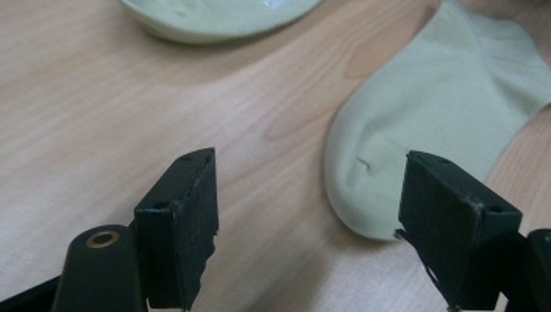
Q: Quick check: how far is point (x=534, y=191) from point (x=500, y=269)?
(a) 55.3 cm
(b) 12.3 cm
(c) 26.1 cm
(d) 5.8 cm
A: b
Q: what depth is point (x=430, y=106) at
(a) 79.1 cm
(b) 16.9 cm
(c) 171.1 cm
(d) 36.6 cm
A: b
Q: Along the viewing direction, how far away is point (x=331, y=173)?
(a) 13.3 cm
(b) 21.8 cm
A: a
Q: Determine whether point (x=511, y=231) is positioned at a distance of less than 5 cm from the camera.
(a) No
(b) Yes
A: a
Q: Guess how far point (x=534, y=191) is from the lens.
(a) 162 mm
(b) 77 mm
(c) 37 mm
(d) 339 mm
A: a
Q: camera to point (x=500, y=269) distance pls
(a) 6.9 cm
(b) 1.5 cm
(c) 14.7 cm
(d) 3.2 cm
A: a
